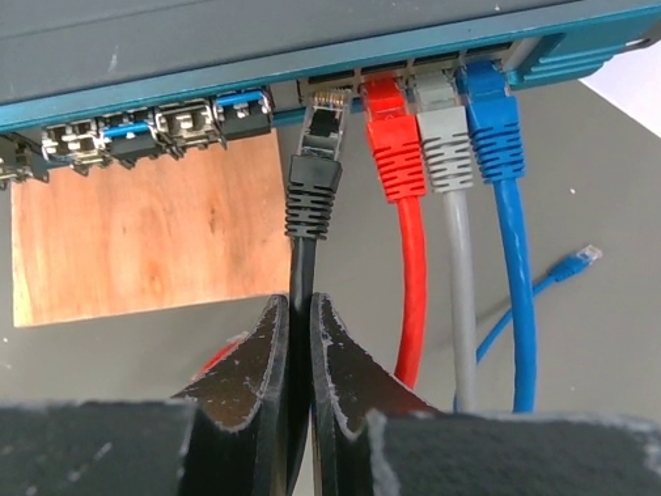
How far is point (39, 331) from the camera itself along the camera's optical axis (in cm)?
40.2

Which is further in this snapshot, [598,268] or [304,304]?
[598,268]

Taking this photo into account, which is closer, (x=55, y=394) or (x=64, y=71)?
(x=64, y=71)

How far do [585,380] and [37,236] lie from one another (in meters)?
0.452

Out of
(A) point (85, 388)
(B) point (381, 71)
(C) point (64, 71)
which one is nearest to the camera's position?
(C) point (64, 71)

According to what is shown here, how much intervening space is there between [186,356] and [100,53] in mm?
320

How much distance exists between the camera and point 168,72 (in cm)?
11.6

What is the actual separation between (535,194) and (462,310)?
12.48 inches

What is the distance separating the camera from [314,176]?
134 mm

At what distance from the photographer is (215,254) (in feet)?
1.333

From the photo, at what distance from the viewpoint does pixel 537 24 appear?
0.390ft

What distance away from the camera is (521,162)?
14.1 cm

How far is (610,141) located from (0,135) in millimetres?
454

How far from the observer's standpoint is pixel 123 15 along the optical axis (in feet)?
0.384

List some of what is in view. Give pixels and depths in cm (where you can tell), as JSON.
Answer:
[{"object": "blue plug", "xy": [491, 128], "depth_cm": 13.9}, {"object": "grey plug", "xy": [443, 141], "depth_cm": 13.9}, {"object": "black cable", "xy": [303, 261]}, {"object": "black plug", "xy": [316, 173], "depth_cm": 13.4}, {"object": "red plug", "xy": [388, 155], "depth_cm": 13.9}, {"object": "wooden board", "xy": [145, 225], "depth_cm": 40.8}]

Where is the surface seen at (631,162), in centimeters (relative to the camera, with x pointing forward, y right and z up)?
(43.7, 25.5, 7.2)

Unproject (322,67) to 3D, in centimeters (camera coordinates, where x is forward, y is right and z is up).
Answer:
(11.8, -0.2, 4.2)

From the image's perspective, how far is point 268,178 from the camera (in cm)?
41.7
